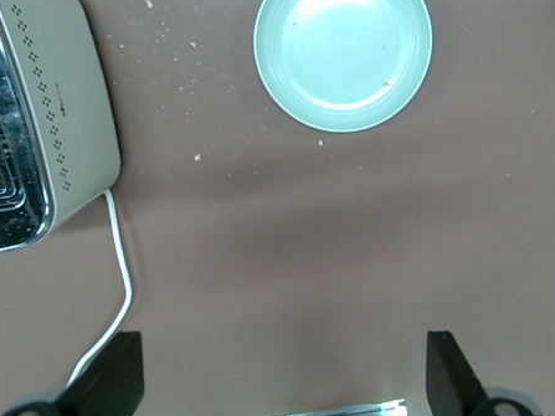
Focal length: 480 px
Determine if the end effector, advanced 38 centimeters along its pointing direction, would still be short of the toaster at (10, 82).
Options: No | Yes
No
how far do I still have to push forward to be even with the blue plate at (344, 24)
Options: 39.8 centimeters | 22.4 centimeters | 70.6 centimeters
39.8 centimeters
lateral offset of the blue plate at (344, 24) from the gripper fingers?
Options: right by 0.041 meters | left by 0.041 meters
right by 0.041 meters
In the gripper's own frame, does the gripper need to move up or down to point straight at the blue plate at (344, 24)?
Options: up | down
up
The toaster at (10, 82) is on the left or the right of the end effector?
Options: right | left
left
